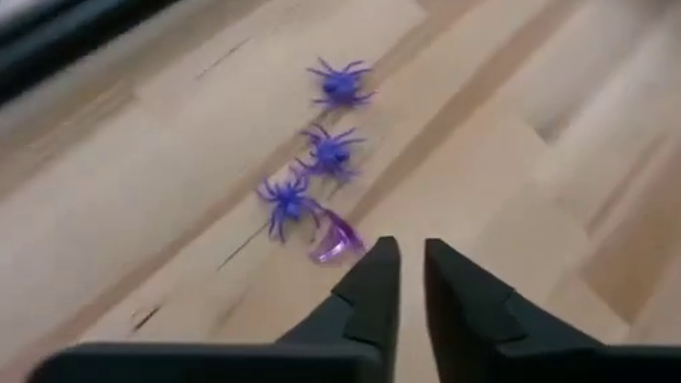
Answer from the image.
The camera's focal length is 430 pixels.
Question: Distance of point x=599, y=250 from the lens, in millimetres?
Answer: 215 mm

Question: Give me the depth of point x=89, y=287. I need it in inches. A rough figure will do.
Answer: 7 in

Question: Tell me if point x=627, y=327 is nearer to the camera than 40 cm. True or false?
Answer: True

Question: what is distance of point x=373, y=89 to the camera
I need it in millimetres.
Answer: 217 mm

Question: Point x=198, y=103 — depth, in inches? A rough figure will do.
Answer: 8 in

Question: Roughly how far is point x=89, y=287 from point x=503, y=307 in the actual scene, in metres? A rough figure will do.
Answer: 0.17 m

